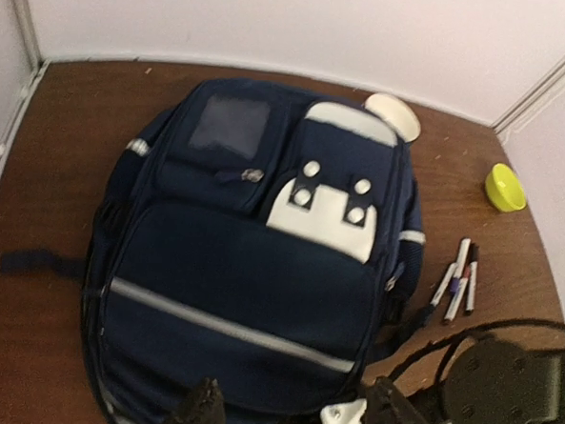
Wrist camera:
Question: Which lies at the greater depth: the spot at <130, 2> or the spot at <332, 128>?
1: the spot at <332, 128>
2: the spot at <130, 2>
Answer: 2: the spot at <130, 2>

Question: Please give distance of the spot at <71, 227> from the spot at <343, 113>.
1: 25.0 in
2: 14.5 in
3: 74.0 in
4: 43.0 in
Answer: 2: 14.5 in

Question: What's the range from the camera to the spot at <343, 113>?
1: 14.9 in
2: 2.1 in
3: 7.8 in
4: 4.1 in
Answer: 1: 14.9 in

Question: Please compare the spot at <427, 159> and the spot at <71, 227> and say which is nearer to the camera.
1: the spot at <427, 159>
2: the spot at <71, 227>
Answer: 2: the spot at <71, 227>

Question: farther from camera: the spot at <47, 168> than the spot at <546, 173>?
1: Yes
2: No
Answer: 2: No

